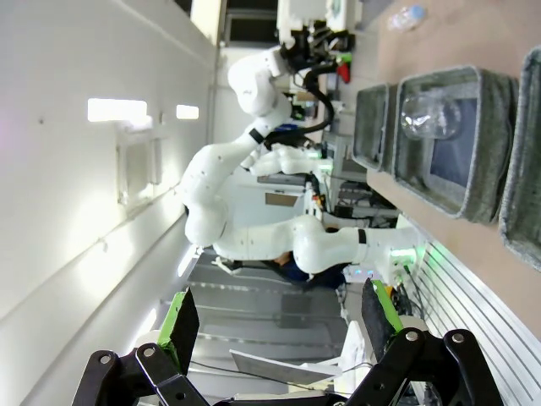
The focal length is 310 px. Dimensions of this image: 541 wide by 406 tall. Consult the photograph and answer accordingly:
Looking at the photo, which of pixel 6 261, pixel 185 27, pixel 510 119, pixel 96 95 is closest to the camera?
pixel 510 119

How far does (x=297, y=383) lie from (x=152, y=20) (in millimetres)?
3560

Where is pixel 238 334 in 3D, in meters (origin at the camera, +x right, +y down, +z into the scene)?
(-0.407, 1.696, 4.010)

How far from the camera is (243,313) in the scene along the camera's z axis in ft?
14.460

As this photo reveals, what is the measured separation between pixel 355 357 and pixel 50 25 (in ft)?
8.110

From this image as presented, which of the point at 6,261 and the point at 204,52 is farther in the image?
the point at 204,52

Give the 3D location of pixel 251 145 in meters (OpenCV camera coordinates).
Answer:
(-0.047, -0.181, 0.839)

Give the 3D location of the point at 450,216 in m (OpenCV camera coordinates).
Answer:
(0.259, 0.008, 0.389)

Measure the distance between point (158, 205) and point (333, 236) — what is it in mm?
3238

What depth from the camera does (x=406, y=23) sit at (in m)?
0.615

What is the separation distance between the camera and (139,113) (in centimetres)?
295.7

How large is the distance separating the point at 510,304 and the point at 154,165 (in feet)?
11.803

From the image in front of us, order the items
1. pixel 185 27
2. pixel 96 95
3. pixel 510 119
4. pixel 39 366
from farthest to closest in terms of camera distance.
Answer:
pixel 185 27, pixel 96 95, pixel 39 366, pixel 510 119

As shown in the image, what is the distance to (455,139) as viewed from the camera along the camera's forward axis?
48.9 cm

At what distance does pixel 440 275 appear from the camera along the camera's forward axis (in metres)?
0.741

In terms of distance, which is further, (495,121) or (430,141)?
(430,141)

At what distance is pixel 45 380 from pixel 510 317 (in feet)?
8.435

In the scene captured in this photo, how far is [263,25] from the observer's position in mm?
5560

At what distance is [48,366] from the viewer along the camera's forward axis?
1624 mm

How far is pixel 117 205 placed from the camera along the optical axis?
106.22 inches

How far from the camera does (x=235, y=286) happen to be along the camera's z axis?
492.9cm

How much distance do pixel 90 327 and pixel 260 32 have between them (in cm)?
590.9

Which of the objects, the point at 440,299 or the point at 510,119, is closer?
the point at 510,119
